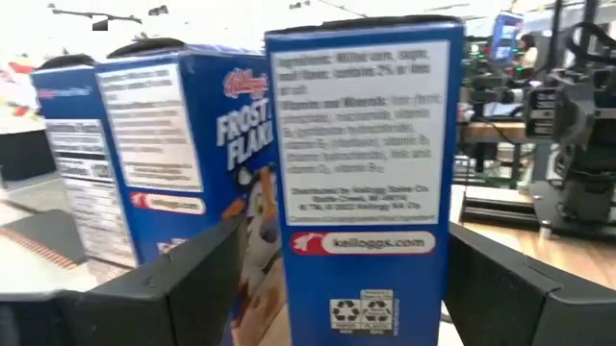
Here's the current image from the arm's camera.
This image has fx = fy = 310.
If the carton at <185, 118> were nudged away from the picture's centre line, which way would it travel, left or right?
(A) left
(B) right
(A)
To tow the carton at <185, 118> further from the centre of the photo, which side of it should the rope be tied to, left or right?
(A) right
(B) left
(B)
